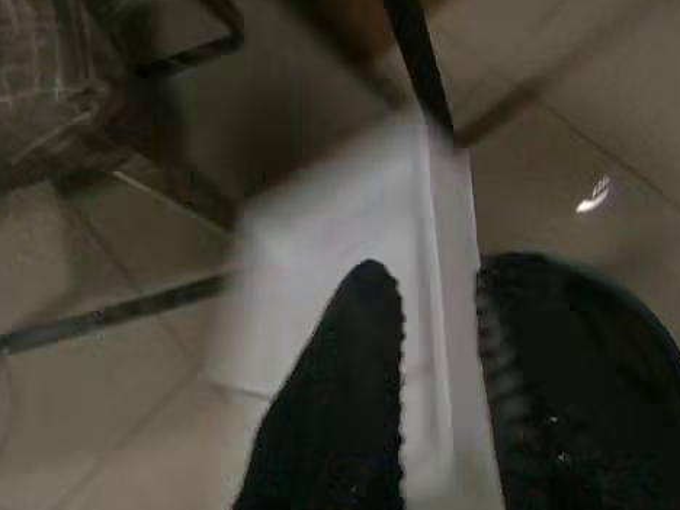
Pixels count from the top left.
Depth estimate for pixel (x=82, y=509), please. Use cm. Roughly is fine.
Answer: about 76 cm
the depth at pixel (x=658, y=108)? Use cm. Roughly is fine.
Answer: about 65 cm
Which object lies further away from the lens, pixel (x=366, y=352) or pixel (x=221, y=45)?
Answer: pixel (x=221, y=45)
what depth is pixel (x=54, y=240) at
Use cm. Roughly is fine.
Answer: about 86 cm
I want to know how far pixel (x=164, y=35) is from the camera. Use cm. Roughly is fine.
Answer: about 87 cm
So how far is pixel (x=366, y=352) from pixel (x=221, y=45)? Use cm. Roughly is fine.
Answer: about 85 cm
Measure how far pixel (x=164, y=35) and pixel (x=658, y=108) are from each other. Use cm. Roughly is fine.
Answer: about 68 cm
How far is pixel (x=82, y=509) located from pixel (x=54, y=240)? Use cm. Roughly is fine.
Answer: about 36 cm
